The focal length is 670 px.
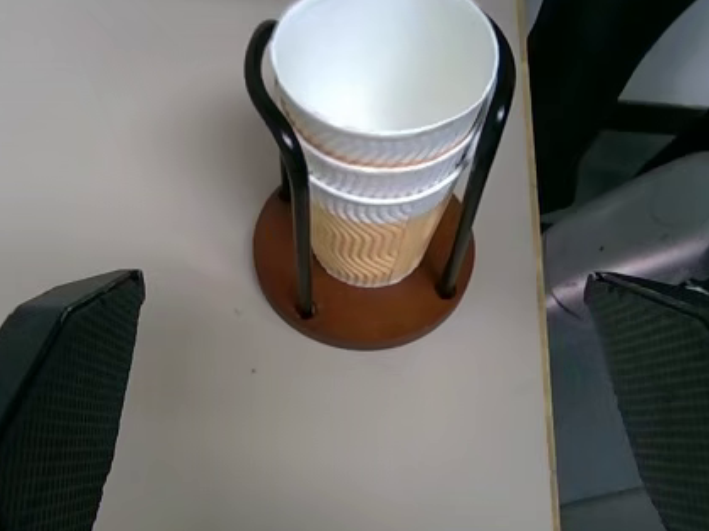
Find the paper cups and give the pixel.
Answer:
(383, 122)

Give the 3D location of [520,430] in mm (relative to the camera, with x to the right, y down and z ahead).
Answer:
(70, 70, 293)

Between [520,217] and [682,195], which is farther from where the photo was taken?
[682,195]

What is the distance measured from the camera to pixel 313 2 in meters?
0.227

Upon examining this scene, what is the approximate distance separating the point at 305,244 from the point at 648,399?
6.87 inches

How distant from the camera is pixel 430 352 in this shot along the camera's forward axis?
30.6 cm

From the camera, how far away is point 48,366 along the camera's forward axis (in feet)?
0.222

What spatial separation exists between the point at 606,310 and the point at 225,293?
0.767 ft

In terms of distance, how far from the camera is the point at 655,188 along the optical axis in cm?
49.2

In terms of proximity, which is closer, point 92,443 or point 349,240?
point 92,443

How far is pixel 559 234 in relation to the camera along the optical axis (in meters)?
0.566

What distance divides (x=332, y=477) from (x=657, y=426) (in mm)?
207

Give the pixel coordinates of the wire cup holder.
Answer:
(364,315)

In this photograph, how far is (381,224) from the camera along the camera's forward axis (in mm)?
248

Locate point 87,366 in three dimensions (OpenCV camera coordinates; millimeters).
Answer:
(-32, 12, 78)

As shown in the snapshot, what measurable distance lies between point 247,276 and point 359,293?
0.055 m

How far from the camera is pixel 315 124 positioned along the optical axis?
0.206 meters

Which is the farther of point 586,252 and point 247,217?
point 586,252

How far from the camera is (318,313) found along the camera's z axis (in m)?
0.304
